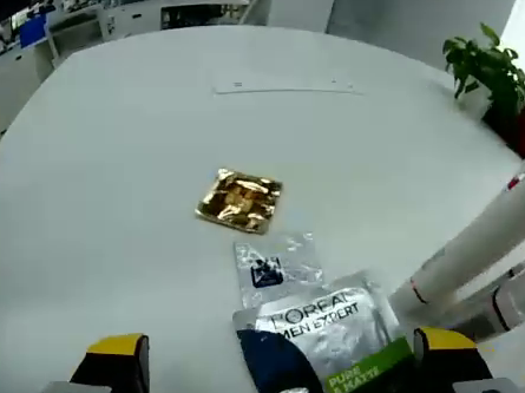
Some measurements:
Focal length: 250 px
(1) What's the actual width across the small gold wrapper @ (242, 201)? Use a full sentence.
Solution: Edge to edge, the small gold wrapper @ (242, 201) spans 2.4 inches.
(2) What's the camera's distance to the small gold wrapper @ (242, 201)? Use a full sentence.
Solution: The small gold wrapper @ (242, 201) has a depth from the camera of 8.7 inches.
